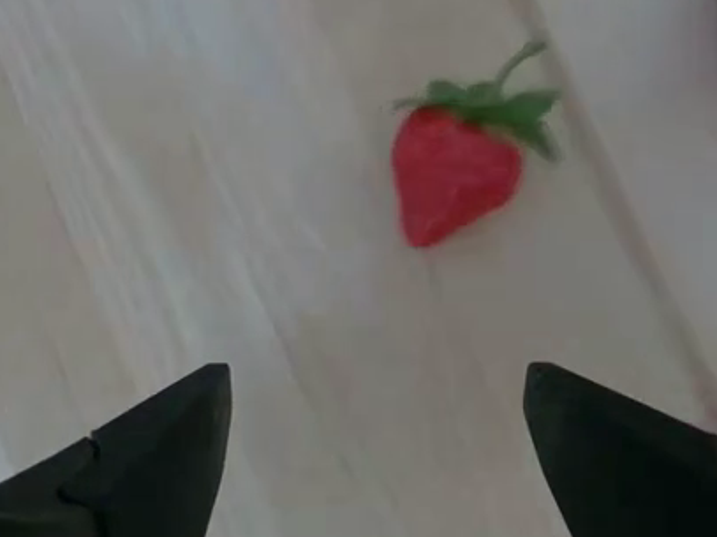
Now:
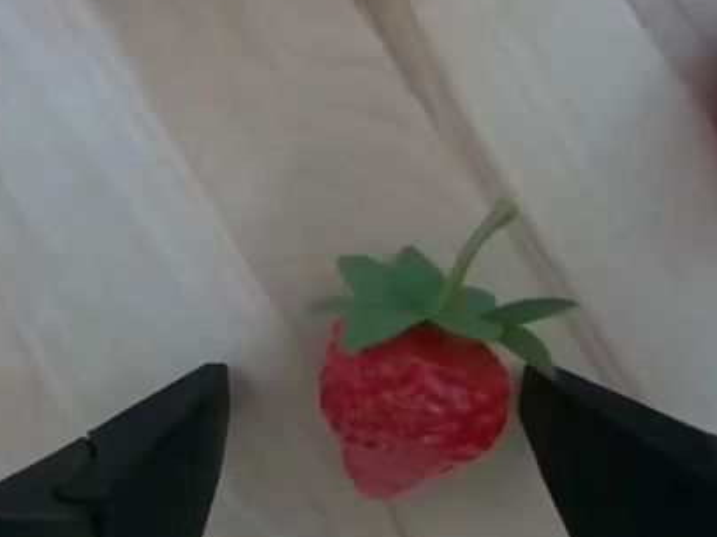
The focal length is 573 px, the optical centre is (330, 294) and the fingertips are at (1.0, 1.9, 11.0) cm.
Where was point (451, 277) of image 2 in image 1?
[493, 84]
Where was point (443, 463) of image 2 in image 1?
[463, 216]
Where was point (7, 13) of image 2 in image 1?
out of view
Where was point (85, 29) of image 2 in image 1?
out of view
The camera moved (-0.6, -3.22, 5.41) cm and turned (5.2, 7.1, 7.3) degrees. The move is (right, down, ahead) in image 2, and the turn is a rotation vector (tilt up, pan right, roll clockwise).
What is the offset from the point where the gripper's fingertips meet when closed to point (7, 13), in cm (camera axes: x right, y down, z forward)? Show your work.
In image 1: out of view, so can't triangulate
Estimated depth ≈ 11.7 cm
Right of the camera = (x - centre x) · depth / focal length = (7 - 330) · 11.7 / 573 = -6.6 cm
Down from the camera = (y - centre y) · depth / focal length = (13 - 294) · 11.7 / 573 = -5.7 cm
Offset = (right, down, depth) - fingertips = (-6.6, -5.7, 11.7) - (1.0, 1.9, 11.0) = (-7.6, -7.6, 0.7) cm
Between the fingers? no
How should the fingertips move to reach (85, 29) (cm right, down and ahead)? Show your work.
In image 1: out of view, so can't triangulate
Estimated depth ≈ 11.6 cm
Right of the camera = (x - centre x) · depth / focal length = (85 - 330) · 11.6 / 573 = -5.0 cm
Down from the camera = (y - centre y) · depth / focal length = (29 - 294) · 11.6 / 573 = -5.4 cm
Offset = (right, down, depth) - fingertips = (-5.0, -5.4, 11.6) - (1.0, 1.9, 11.0) = (-6.0, -7.3, 0.6) cm
Between the fingers? no
